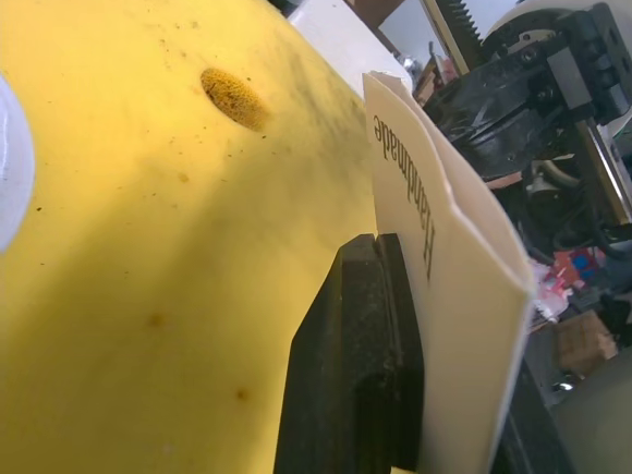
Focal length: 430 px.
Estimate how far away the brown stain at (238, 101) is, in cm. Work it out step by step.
Real size: about 4.0 cm
Edges: (205, 69), (262, 125)
Size in pixels = sqrt((262 - 205)^2 + (125 - 69)^2) = 80 px
Distance = focal length * real size / size in pixels = 430 * 4.0 / 80 = 21.5 cm
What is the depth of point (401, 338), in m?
0.06
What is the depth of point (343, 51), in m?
0.46
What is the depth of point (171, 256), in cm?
14.9
